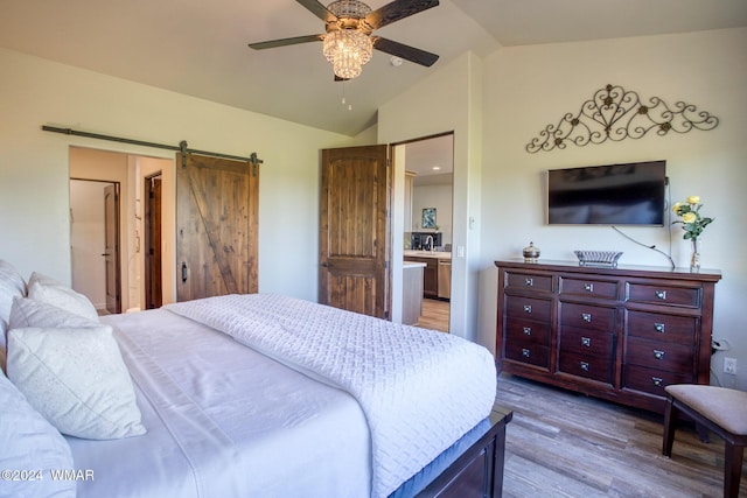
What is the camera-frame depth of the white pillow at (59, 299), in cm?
175.1
